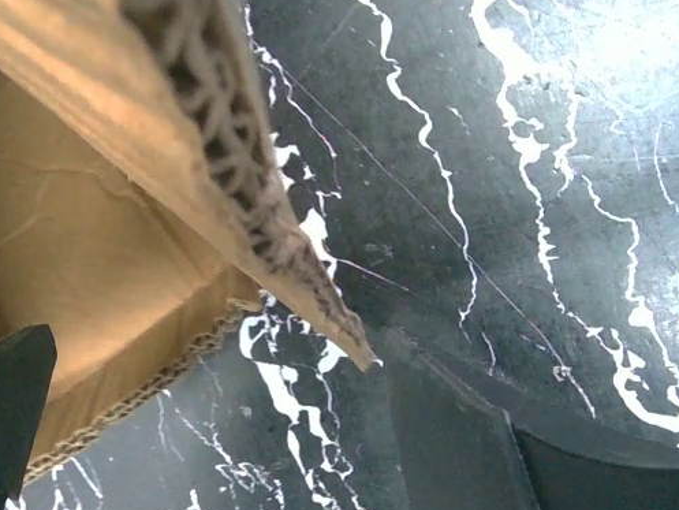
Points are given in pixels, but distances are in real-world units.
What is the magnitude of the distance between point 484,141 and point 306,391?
12.6 cm

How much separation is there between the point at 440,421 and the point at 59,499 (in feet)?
0.969

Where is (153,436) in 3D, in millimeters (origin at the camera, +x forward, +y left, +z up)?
(290, 95, -93)

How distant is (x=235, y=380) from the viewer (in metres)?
0.271

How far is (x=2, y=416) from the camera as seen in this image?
108 mm

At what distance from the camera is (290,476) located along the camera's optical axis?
269mm

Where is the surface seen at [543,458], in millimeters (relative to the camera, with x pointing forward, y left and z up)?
(76, -25, -25)

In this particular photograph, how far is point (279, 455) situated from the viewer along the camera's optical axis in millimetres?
269

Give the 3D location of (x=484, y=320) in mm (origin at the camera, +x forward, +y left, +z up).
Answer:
(235, -54, -25)

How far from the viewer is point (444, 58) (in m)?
0.226

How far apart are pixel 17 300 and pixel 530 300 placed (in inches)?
8.68

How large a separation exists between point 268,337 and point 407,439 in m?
0.138

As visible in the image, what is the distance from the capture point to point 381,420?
252mm

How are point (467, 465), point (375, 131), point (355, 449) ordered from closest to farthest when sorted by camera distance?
point (467, 465)
point (375, 131)
point (355, 449)

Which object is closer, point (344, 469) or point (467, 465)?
point (467, 465)

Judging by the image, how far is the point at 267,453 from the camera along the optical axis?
10.68 inches

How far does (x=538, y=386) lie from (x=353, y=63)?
0.463ft

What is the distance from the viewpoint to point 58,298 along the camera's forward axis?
25.5cm

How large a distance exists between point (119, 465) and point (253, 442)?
85 mm

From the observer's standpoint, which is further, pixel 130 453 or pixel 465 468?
pixel 130 453

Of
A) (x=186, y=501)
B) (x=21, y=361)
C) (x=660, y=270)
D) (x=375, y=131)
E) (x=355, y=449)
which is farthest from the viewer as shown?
(x=186, y=501)

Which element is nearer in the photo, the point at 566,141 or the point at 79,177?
the point at 566,141

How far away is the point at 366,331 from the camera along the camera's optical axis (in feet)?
0.812
